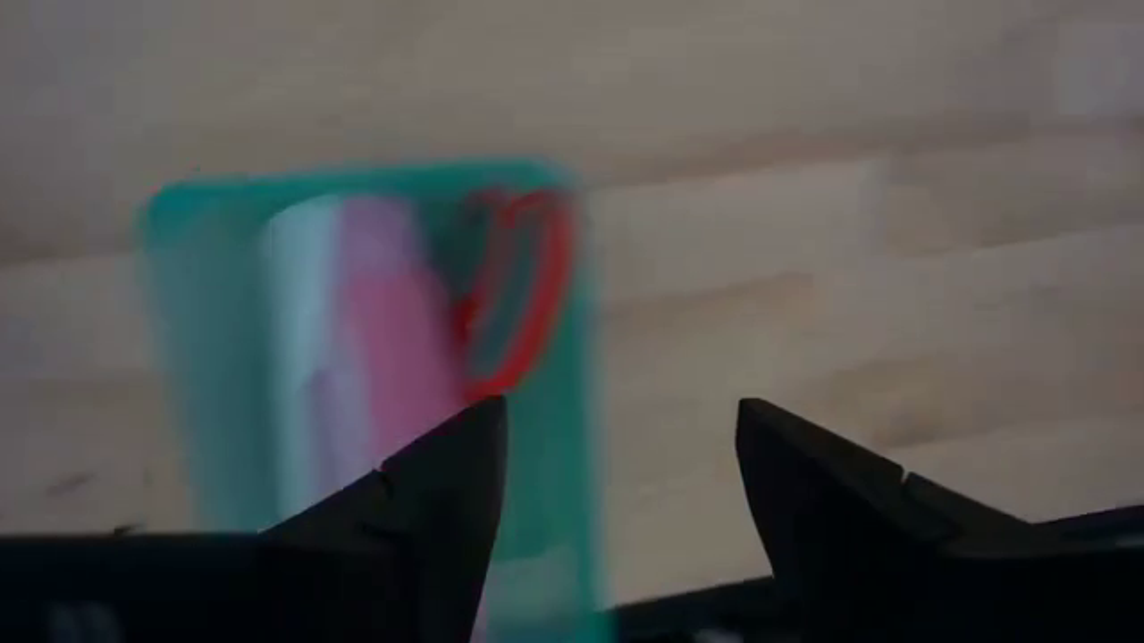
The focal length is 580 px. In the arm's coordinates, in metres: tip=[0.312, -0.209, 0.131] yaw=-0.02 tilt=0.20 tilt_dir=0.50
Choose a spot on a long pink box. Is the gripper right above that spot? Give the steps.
Long pink box: at (367, 358)
Spot straight below the gripper: (542, 287)
Offset right in the image ≈ -0.065 m
Offset up in the image ≈ -0.011 m
Image right, in the arm's axes = (cos(yaw), sin(yaw)) = (cos(-0.02), sin(-0.02)) = (1.000, -0.020)
Image up, in the arm's axes = (-sin(yaw), cos(yaw)) = (0.020, 1.000)
Move = offset right · image right + offset up · image up = -0.065 · (1.000, -0.020) + (-0.011) · (0.020, 1.000) = (-0.065, -0.010) m
New position = tip + move = (0.312, -0.209) + (-0.065, -0.010) = (0.247, -0.219) m
Distance to move = √((-0.065)² + (-0.010)²) = 0.066 m
Lined up (within 0.02 m)? 0.066 ≥ 0.02, so no
